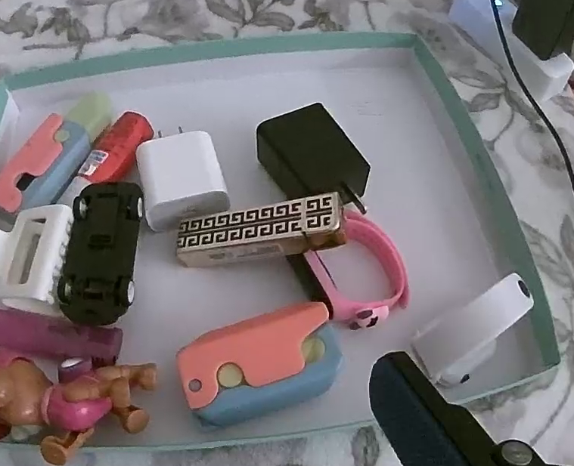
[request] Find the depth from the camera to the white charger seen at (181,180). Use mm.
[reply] about 223 millimetres
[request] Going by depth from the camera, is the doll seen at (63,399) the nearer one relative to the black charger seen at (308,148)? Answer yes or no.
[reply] yes
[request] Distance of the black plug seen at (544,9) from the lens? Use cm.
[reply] about 28.0 centimetres
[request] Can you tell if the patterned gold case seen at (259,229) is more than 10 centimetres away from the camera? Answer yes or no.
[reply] yes
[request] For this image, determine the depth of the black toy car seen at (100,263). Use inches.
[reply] about 7.9 inches
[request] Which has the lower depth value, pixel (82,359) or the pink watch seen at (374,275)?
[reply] pixel (82,359)
